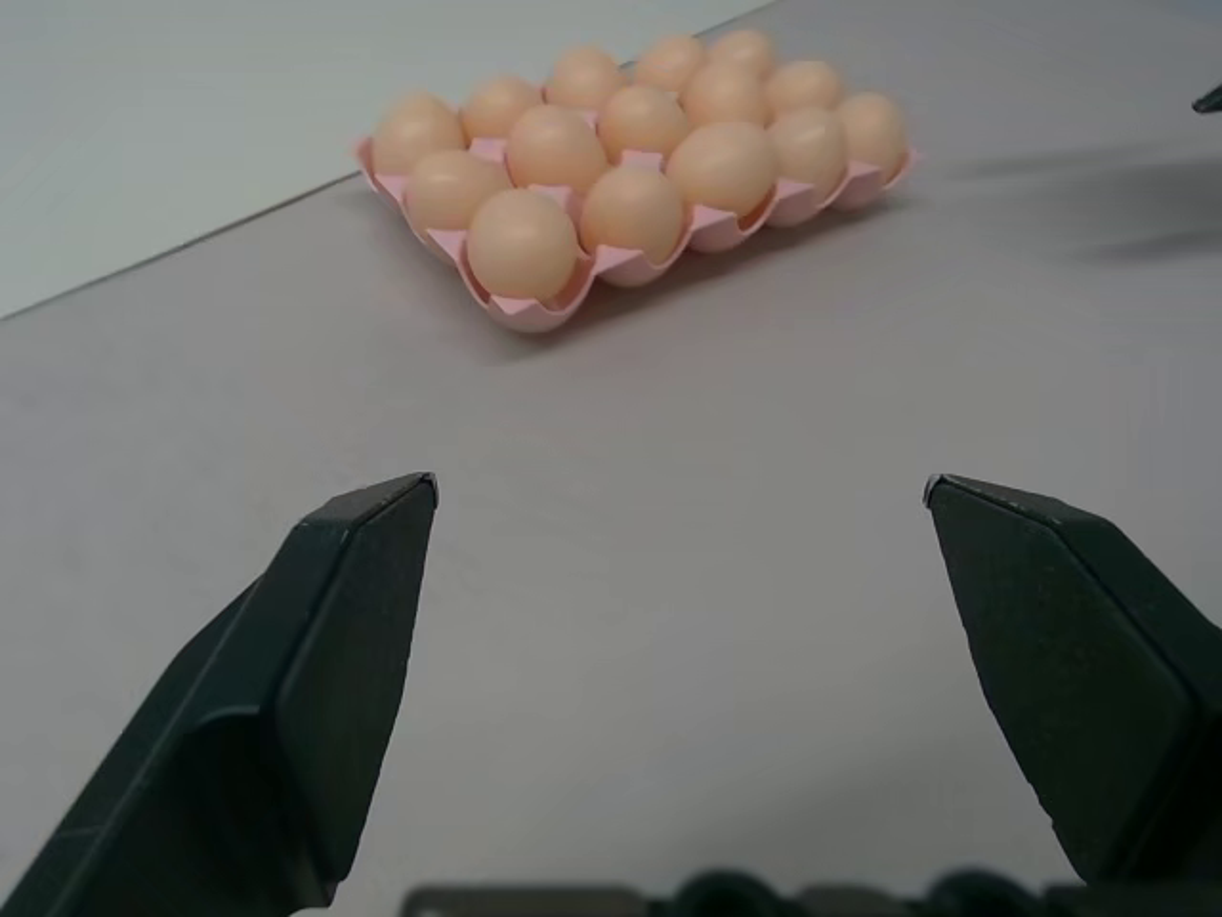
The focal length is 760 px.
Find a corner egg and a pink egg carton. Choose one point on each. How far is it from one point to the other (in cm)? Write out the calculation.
Corner egg: at (422, 125), depth ≈ 29.7 cm
Pink egg carton: at (715, 230), depth ≈ 29.3 cm
Offset in the image plane ≈ 12.3 cm
Depth offset = 29.7 - 29.3 = 0.4 cm
Straight-line distance = √(offset in the image plane² + depth offset²) = √(12.3² + 0.4²) = 12.3 cm
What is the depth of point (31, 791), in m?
0.17
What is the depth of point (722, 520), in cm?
22.8
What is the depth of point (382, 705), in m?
0.08
